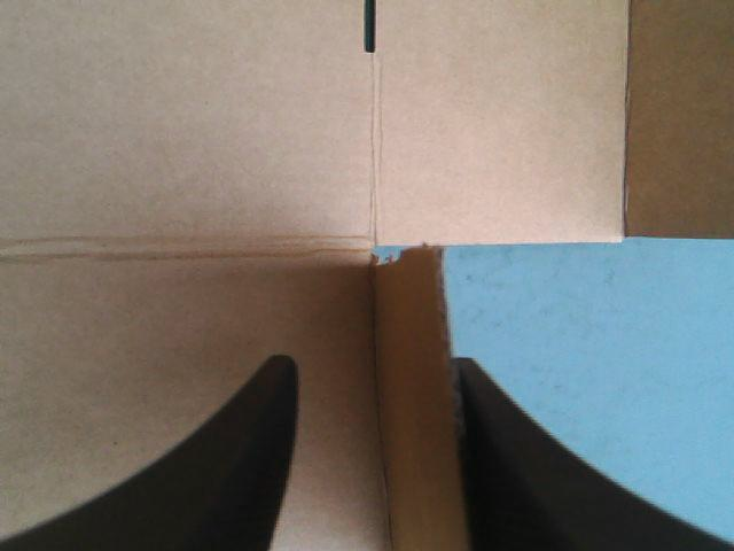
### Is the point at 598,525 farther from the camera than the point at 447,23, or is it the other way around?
the point at 447,23

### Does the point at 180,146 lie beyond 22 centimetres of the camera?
nope

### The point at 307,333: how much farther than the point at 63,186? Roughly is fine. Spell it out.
three centimetres

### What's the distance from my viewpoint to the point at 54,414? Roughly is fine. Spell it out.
fifteen centimetres

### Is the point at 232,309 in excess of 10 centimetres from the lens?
yep

